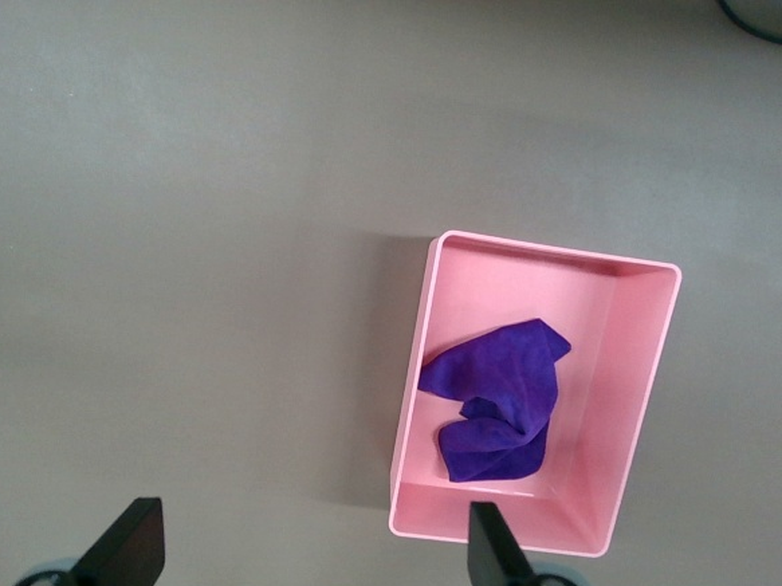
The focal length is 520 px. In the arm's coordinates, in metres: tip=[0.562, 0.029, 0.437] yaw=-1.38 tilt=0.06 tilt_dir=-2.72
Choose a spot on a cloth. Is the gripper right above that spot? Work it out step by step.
Cloth: at (500, 372)
Spot straight below the gripper: (337, 310)
Error right in the image ≈ 0.180 m
Error up in the image ≈ -0.066 m
Image right, in the arm's axes = (cos(yaw), sin(yaw)) = (cos(-1.38), sin(-1.38)) = (0.190, -0.982)
Image up, in the arm's axes = (-sin(yaw), cos(yaw)) = (0.982, 0.190)
Move = error right × image right + error up × image up = 0.180 × (0.190, -0.982) + (-0.066) × (0.982, 0.190) = (-0.031, -0.189) m
New position = tip + move = (0.562, 0.029) + (-0.031, -0.189) = (0.531, -0.160) m
Length of the move = √((-0.031)² + (-0.189)²) = 0.192 m
Lined up (within 0.02 m)? 0.192 ≥ 0.02, so no
